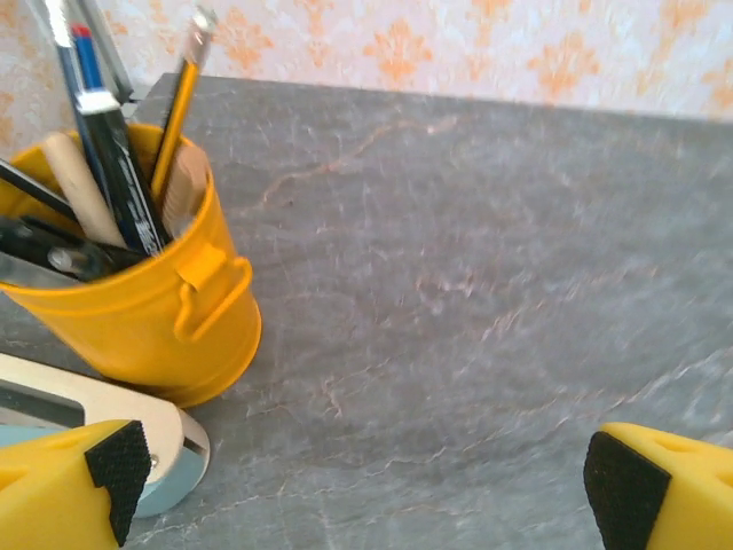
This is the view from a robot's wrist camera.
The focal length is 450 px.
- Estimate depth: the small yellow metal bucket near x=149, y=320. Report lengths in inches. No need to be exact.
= 7
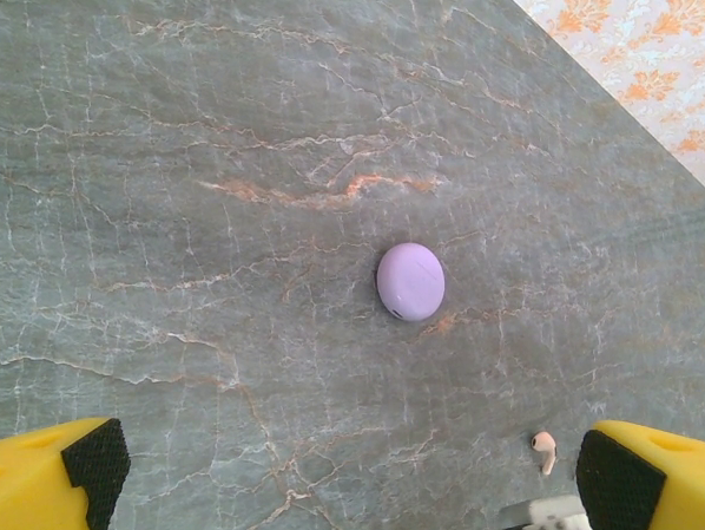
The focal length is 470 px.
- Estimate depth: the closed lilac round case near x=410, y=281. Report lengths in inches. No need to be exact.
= 11
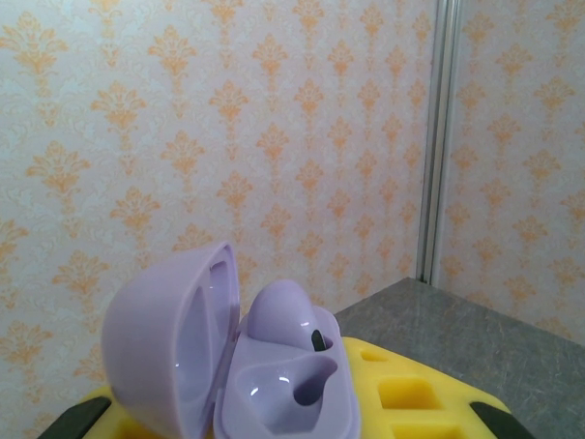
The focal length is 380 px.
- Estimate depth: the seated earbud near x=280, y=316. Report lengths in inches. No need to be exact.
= 3
